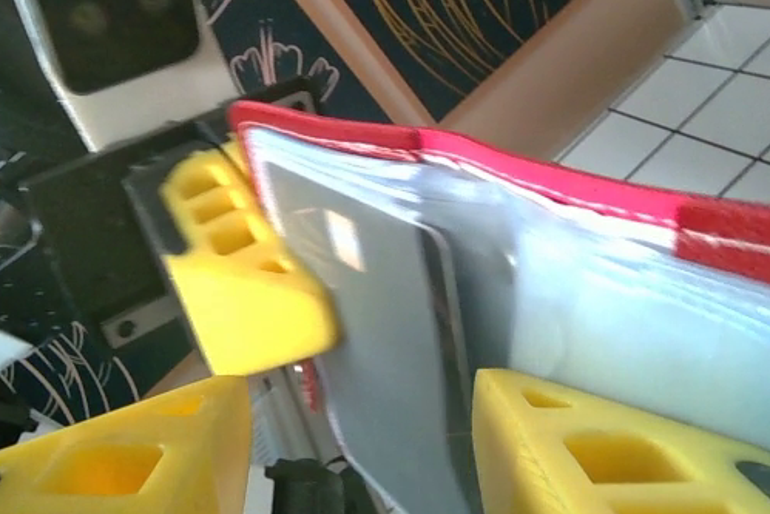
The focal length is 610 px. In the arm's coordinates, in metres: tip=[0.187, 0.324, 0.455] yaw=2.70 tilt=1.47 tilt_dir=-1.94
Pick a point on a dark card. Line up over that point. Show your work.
Dark card: at (392, 343)
Spot straight below the gripper: (449, 485)
Offset right in the picture ~ 0.002 m
Offset up in the picture ~ 0.017 m
Picture right, in the arm's axes = (cos(yaw), sin(yaw)) = (cos(2.70), sin(2.70)) = (-0.904, 0.427)
Picture up, in the arm's axes = (-sin(yaw), cos(yaw)) = (-0.427, -0.904)
Move = offset right * picture right + offset up * picture up = 0.002 * (-0.904, 0.427) + 0.017 * (-0.427, -0.904) = (-0.009, -0.015) m
Goal = tip + move = (0.187, 0.324) + (-0.009, -0.015) = (0.178, 0.309) m
Distance to move = sqrt((-0.009)**2 + (-0.015)**2) = 0.017 m
Lined up before the move (within 0.02 m)? 0.017 < 0.02, so yes
